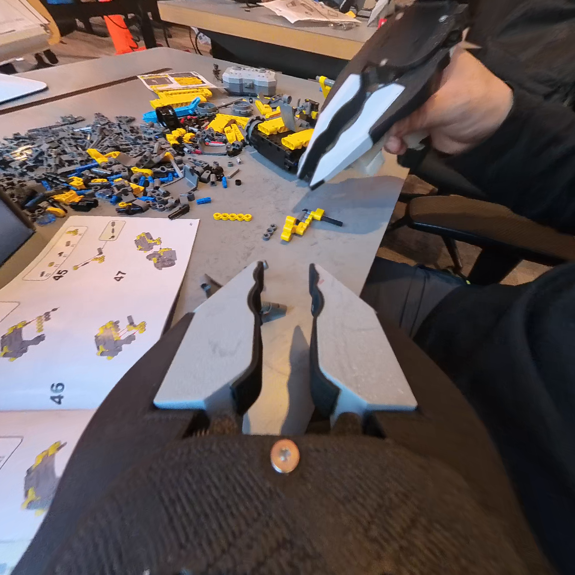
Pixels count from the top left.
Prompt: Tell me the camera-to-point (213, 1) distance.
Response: About 69.7 centimetres from the camera.

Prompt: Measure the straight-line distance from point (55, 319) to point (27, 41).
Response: That's roughly 50.8 centimetres.

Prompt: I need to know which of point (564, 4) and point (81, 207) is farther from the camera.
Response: Point (564, 4) is further away.

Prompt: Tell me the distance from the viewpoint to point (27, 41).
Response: I'd say 37.0 centimetres.

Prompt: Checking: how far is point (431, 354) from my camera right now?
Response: Looks like 22.8 centimetres.

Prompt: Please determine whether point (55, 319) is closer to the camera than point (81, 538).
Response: No

